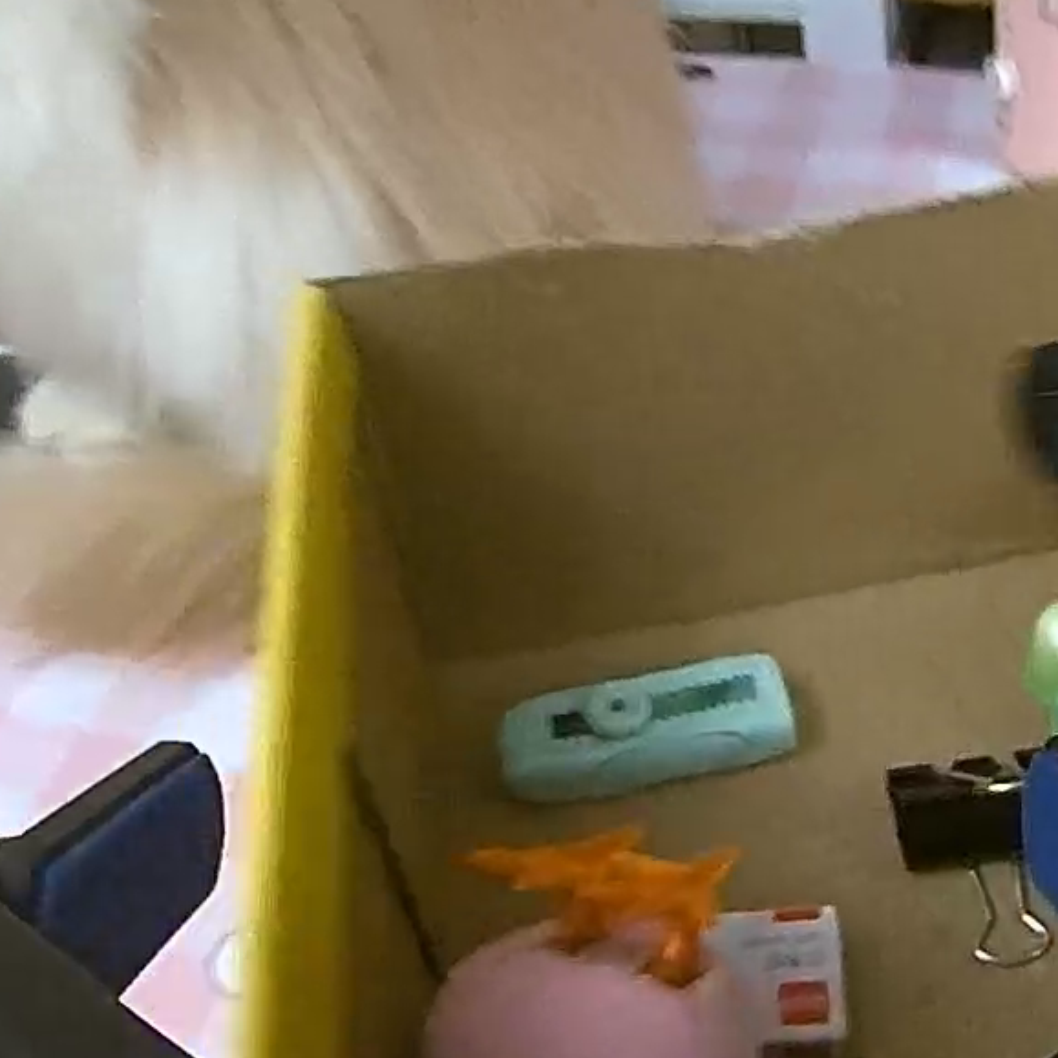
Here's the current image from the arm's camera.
Which direction, left or right, would the pink ball need to go to end up on the other side of the clip as seen by the camera?
[A] right [B] left
=> A
If the clip were shoved sideways into the pink ball, which side of the clip would take the hit, left or right, as the camera sees it?
[A] right [B] left
=> B
In a depth visualization where nearer surfaces are drawn brighter, which would appear darker, the mint cutter or the pink ball?
[A] the pink ball [B] the mint cutter
=> B
If each object's y is its pixel distance from the top edge of the image, which is nearer zero, the pink ball or the clip?
[A] the pink ball [B] the clip
=> B
